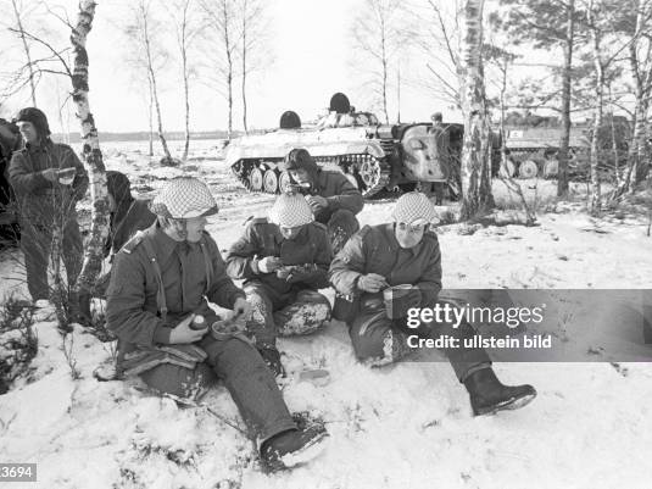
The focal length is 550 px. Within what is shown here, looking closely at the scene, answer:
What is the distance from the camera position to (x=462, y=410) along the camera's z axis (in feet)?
9.70

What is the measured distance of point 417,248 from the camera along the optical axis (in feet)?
10.8

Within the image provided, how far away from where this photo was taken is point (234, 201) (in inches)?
437

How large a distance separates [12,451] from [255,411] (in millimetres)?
1098

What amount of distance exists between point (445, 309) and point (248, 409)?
130cm

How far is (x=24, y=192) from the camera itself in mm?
4333

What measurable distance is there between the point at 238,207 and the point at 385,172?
2818mm

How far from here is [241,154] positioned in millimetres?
13146

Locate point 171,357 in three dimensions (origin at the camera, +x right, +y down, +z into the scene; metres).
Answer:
(-0.75, 0.55, 2.68)

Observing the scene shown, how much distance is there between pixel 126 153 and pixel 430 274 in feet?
83.7

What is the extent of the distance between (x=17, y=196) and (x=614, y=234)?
567 centimetres

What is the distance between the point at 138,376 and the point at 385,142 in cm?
839

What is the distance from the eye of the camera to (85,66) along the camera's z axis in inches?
155

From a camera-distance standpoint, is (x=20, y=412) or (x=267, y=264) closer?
(x=20, y=412)

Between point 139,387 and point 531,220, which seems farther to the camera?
point 531,220

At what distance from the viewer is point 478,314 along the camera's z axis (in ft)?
13.0

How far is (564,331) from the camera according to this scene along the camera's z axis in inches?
150

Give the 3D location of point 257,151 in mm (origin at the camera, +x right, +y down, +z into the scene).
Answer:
(-1571, -2131, 12756)

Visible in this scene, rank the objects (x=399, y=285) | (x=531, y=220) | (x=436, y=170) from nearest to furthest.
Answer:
(x=399, y=285) < (x=531, y=220) < (x=436, y=170)

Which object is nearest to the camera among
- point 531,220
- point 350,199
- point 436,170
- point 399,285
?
point 399,285

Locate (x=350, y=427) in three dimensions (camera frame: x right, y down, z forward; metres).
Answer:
(0.12, 0.92, 2.78)

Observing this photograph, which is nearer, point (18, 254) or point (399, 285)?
point (399, 285)

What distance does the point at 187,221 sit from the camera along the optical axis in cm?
270
